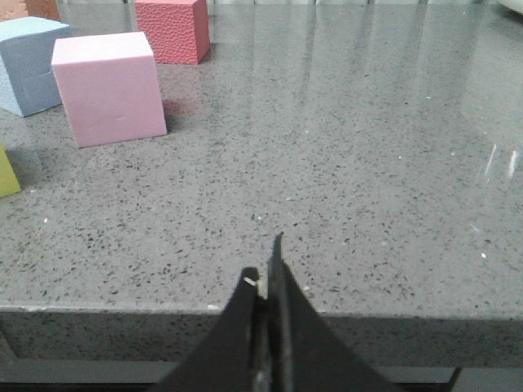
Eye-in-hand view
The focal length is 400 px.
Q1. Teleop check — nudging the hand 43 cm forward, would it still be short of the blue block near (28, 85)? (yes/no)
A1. no

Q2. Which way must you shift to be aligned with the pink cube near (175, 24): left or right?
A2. left

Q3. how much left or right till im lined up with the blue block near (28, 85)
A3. left by 18.7 cm

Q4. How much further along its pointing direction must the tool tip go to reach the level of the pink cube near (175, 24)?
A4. 34.2 cm

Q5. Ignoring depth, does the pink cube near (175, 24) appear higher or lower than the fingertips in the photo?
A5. higher

